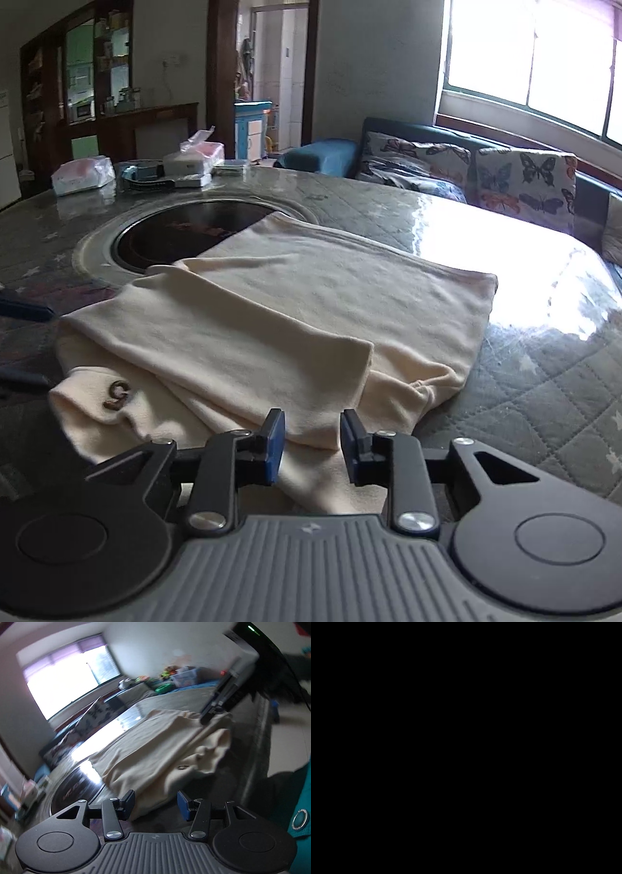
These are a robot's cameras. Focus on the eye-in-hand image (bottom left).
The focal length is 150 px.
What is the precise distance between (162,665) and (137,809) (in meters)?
2.733

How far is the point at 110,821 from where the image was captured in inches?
2.84

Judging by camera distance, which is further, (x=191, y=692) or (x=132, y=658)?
(x=132, y=658)

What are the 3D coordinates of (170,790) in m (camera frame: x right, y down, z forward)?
(0.017, 0.039, 0.171)

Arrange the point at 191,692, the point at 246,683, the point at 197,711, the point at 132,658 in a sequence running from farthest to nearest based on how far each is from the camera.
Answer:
1. the point at 132,658
2. the point at 191,692
3. the point at 197,711
4. the point at 246,683

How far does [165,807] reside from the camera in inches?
7.06

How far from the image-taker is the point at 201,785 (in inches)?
7.24

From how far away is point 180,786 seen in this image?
0.566 feet

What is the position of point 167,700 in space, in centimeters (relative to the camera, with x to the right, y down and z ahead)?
(5.1, -25.3, 58.9)

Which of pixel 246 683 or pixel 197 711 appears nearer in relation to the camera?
pixel 246 683

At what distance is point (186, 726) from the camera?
0.927 ft

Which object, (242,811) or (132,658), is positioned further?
(132,658)

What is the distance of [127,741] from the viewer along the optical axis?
383mm

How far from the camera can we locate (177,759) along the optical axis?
0.222 m

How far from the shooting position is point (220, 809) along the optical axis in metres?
0.086

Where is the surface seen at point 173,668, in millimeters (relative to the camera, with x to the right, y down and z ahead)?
(295, -1575, 2137)

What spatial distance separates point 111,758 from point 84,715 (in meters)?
1.873

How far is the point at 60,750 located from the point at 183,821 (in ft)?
6.458

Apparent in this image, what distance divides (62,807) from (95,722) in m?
1.886

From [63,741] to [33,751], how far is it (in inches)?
21.98

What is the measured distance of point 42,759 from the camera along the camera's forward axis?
1.612m

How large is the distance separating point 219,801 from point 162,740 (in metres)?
0.164

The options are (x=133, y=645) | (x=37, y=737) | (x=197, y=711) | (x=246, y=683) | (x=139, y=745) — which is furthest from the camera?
(x=133, y=645)
